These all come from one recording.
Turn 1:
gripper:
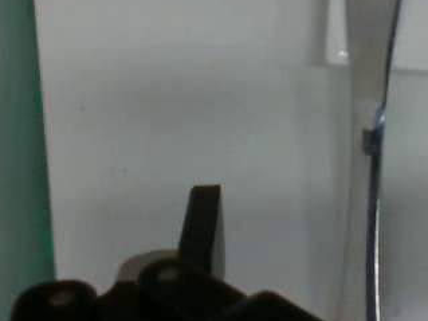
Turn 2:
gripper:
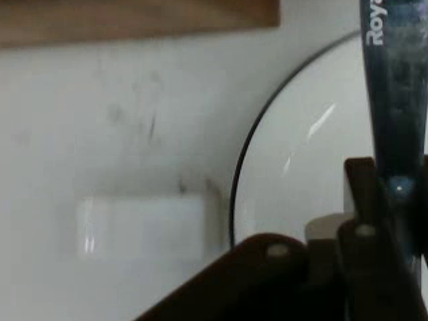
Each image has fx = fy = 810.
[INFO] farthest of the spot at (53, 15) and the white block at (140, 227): white block at (140, 227)
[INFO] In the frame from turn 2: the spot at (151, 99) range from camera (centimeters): 43
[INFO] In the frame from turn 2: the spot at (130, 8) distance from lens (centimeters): 33
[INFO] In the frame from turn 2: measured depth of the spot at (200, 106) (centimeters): 42
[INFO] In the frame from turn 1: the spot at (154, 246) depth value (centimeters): 31
